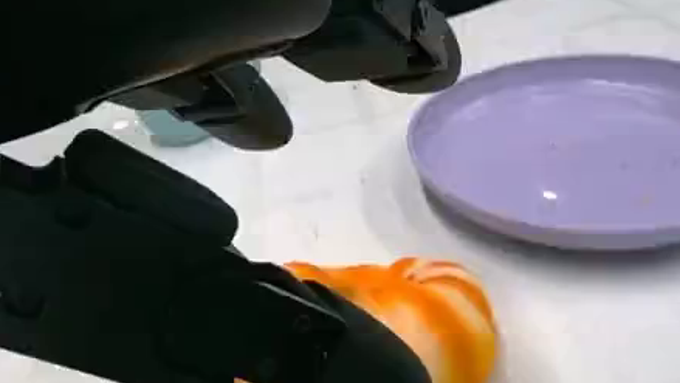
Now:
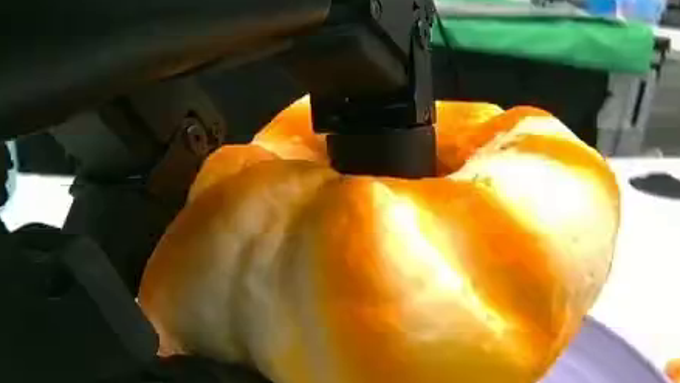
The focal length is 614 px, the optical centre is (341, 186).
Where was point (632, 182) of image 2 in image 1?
out of view
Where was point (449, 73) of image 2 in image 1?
out of view
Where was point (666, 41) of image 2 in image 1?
out of view
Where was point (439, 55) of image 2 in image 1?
out of view
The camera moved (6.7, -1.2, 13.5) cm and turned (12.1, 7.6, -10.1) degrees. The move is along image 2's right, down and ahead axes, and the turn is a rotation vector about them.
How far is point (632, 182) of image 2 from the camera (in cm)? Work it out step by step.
Match in image 1: out of view, so can't triangulate
Depth ~ 54.2 cm
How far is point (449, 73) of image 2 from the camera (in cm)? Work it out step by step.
Match in image 1: out of view, so can't triangulate
Depth ~ 84.0 cm
